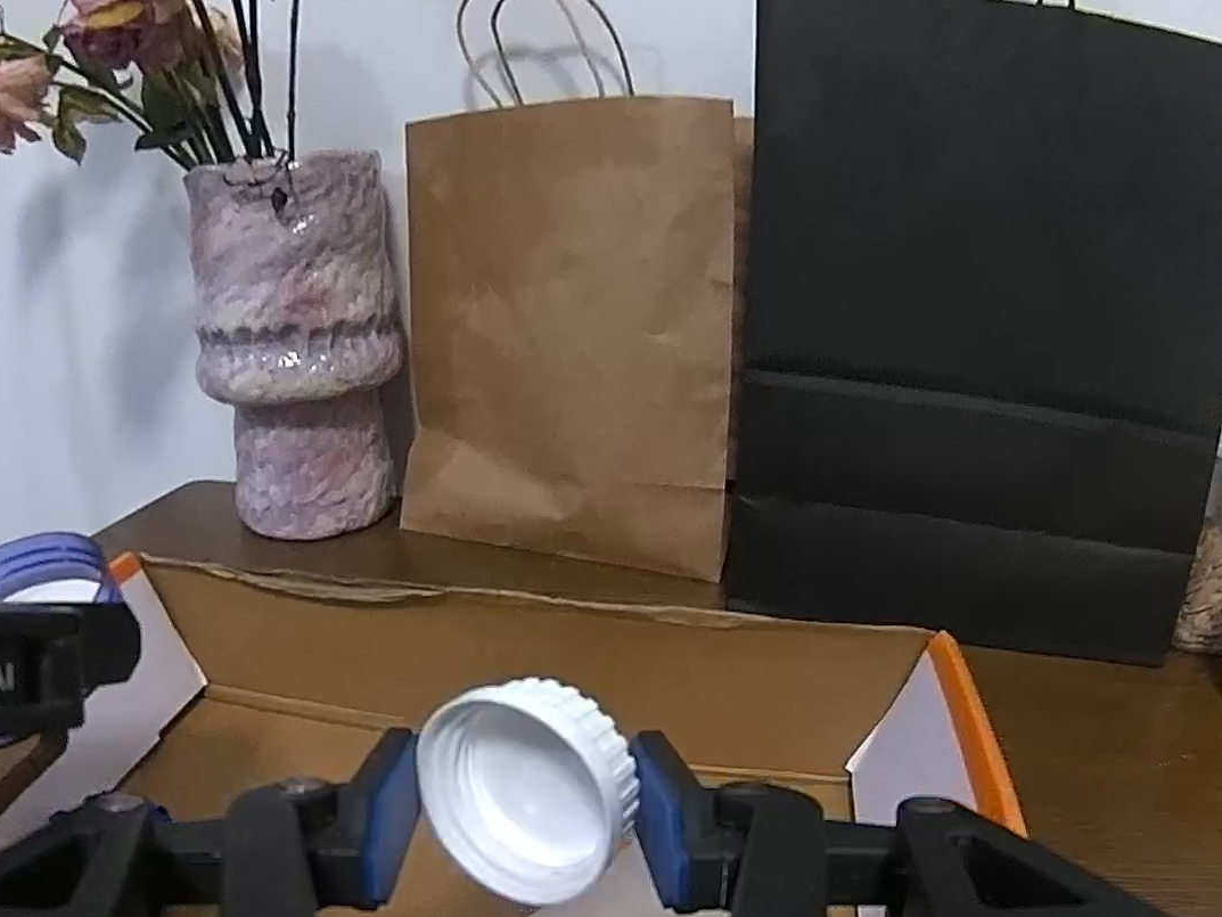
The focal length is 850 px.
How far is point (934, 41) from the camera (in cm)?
31.2
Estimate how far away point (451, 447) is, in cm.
53.9
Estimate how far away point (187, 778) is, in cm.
31.9
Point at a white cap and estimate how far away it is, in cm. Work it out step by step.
Location: (525, 768)
Opposite edges: (469, 691), (592, 883)
Apparent size = √((592 − 469)² + (883 − 691)²) = 228 px
Actual size ≈ 3.8 cm
Depth = focal length × actual size ÷ apparent size = 850 × 3.8 ÷ 228 = 14.2 cm
